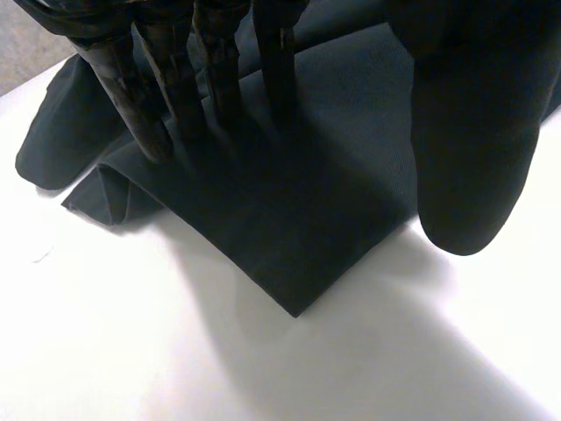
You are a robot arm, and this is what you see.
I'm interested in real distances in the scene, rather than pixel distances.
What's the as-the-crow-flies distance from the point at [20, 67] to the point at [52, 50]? 6.1 cm
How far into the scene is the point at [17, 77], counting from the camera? 61.1 cm
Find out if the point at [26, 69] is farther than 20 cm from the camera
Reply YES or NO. YES
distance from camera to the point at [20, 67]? 60.6 cm
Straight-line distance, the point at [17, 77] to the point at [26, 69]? 2.1 cm
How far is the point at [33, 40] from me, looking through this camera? 59.7 cm
